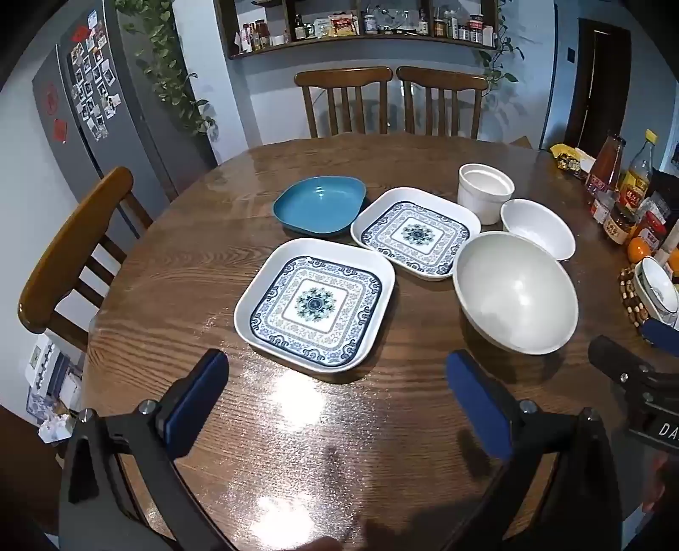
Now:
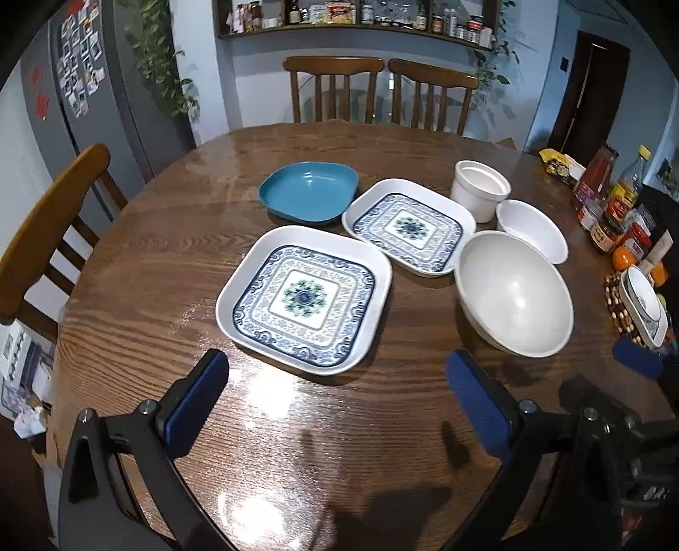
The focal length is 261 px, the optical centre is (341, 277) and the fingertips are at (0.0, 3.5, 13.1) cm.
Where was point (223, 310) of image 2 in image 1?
[240, 317]
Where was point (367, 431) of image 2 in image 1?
[370, 426]
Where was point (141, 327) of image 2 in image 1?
[166, 334]
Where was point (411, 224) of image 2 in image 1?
[418, 230]
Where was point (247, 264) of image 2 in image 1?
[262, 275]
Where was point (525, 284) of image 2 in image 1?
[529, 282]
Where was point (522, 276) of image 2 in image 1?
[525, 275]
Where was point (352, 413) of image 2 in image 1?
[356, 409]
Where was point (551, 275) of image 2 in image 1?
[555, 271]
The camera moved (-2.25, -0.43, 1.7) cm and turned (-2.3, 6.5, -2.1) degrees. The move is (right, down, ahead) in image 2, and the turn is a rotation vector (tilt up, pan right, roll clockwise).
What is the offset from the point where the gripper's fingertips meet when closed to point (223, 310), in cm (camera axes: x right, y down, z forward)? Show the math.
Match in image 1: (240, 317)
Lens distortion: too large to triangulate
Depth ≈ 22.4 cm
Right of the camera ≈ -11.0 cm
Down from the camera ≈ 3.1 cm
Offset = (right, down, depth) - fingertips = (-11.0, 3.1, 22.4) - (0.0, 3.5, 13.1) = (-11.0, -0.4, 9.3) cm
Would the fingertips close on that exact spot? no
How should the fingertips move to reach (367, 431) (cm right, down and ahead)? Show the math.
Match in image 1: (370, 426)
Lens distortion: noticeable, but triangulation still works here
With the camera's turn undone = (370, 426) rotated by (2.3, -6.5, 2.1) degrees = (335, 412)
Disparity in x = 335 - 367 = -32 px
Pixels from centre = 335 - 341 = -6 px
Depth = (focal length · move right - pixels from centre · move ahead) / disparity = (261 · (-2.25) - (-6) · 1.7) / (-32) = (-587.25 - (-10.2)) / (-32) = -577.05 / (-32) = 18.0 cm
Right of the camera ≈ 2.1 cm
Down from the camera ≈ 12.2 cm
Offset = (right, down, depth) - fingertips = (2.1, 12.2, 18.0) - (0.0, 3.5, 13.1) = (2.1, 8.7, 4.9) cm
Would the fingertips close on that exact spot? no
